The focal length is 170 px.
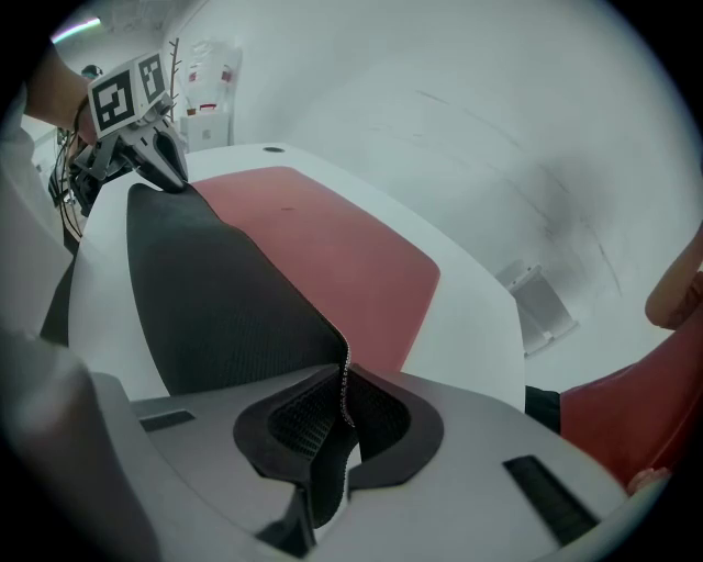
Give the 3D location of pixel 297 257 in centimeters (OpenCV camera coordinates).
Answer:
(-5.3, -2.4, 16.8)

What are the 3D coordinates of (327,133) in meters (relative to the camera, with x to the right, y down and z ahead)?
(-0.077, -0.555, 0.501)

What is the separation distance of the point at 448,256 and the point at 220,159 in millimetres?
567

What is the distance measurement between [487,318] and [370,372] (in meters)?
0.244

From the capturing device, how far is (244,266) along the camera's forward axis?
0.141m

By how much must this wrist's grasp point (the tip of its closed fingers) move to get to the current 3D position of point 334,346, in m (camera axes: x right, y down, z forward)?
(-0.004, -0.001, 0.020)

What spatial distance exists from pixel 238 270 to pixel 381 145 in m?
0.570

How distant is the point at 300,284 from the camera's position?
0.489 feet

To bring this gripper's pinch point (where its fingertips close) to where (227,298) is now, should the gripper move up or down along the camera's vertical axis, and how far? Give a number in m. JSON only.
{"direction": "up", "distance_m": 0.038}

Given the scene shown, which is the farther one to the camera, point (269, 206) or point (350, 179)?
point (350, 179)

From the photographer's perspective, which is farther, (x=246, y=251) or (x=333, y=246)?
(x=333, y=246)

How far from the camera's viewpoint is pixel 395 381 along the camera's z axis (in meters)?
0.080

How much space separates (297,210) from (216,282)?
5.79 inches

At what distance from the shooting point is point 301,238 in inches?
7.38

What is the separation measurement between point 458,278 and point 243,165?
1.640 feet

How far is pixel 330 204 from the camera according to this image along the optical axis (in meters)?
0.258

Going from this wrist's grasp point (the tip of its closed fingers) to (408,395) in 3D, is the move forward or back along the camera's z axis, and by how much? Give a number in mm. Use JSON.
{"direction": "back", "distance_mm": 42}

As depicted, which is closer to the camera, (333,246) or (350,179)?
(333,246)

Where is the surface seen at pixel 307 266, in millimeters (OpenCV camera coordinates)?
(-42, -14, 165)

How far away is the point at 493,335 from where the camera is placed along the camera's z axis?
7.84 inches

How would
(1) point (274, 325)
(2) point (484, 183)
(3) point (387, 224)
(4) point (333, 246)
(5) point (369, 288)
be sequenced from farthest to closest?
(2) point (484, 183) > (3) point (387, 224) > (4) point (333, 246) > (5) point (369, 288) > (1) point (274, 325)

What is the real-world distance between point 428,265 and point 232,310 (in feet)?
0.833

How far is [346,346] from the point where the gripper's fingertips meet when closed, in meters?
0.023

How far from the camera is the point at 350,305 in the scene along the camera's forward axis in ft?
0.498

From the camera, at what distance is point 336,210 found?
0.253 m

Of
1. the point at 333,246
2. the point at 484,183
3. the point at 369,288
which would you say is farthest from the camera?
the point at 484,183

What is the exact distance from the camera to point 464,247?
48.0 cm
